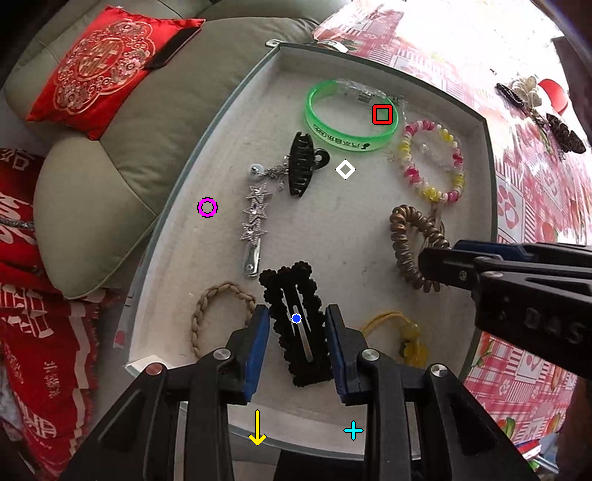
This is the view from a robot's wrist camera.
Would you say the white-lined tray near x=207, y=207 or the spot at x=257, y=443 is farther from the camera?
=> The white-lined tray near x=207, y=207.
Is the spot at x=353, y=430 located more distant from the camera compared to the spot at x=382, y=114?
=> Nope.
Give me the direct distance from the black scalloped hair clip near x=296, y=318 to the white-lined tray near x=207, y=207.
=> 9.6 centimeters.
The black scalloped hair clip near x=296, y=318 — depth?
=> 13.3 centimeters.
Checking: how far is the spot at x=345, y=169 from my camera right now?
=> 15.3 centimeters.
